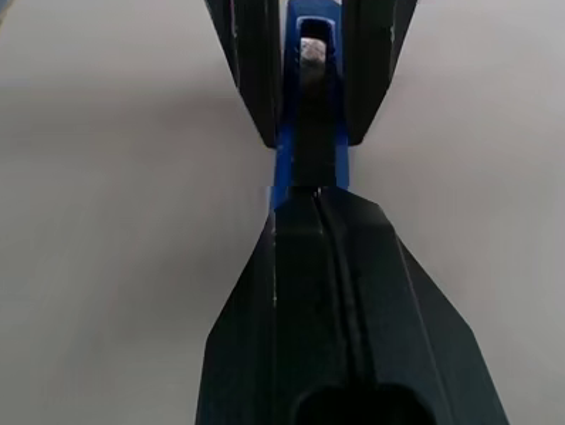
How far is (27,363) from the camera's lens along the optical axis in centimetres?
9.6

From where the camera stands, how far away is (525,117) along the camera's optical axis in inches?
4.91

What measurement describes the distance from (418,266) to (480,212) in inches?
1.86

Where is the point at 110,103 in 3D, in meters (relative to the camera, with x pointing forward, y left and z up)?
(0.122, 0.038, 0.024)

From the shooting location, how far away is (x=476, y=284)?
0.106 meters

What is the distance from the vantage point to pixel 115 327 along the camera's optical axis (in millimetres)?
100

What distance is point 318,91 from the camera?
4.34 inches

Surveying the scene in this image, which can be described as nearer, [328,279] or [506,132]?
[328,279]

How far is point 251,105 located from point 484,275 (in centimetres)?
5.5

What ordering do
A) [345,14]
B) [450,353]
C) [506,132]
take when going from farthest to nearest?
[506,132] → [345,14] → [450,353]

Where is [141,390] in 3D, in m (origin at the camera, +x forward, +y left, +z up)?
(0.095, 0.023, -0.029)

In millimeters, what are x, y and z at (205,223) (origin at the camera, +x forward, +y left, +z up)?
(110, 15, -2)

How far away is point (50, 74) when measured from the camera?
0.408ft

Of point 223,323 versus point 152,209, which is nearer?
point 223,323

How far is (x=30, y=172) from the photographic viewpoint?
11.3 cm

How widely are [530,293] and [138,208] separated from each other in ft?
0.253

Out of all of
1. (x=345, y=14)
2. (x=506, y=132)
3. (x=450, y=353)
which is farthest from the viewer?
(x=506, y=132)

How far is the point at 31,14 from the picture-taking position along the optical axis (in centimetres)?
13.2

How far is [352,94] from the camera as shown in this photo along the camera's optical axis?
10.0cm

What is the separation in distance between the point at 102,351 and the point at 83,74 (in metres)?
0.063

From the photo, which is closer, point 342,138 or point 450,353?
point 450,353

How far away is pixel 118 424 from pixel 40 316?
24 millimetres
